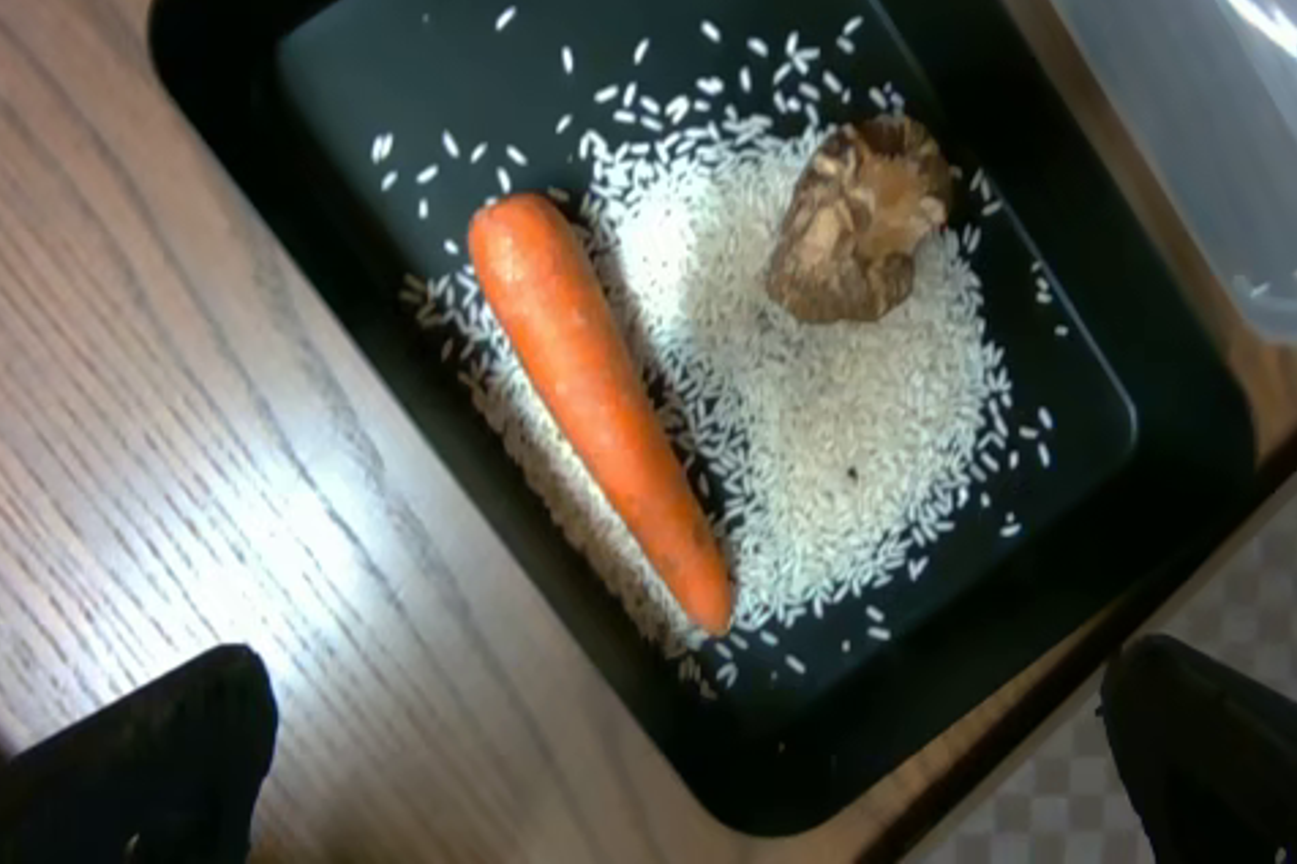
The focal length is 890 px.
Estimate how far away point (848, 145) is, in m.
0.245
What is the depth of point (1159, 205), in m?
0.278
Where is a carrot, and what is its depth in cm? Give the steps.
Position in the image: (532, 263)
Edge pixels: (498, 202), (713, 631)
Size in the image = sqrt((713 - 498)^2 + (631 - 202)^2) = 480 px
Actual size ≈ 13.3 cm
Distance from the camera = focal length * actual size / size in the image = 890 * 13.3 / 480 = 24.7 cm
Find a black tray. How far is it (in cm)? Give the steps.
Position in the image: (325, 42)
Edge pixels: (432, 440), (1006, 21)
Size in the image = sqrt((1006 - 432)^2 + (440 - 21)^2) = 711 px
Actual size ≈ 19.3 cm
Distance from the camera = focal length * actual size / size in the image = 890 * 19.3 / 711 = 24.2 cm
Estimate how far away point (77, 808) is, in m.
0.066
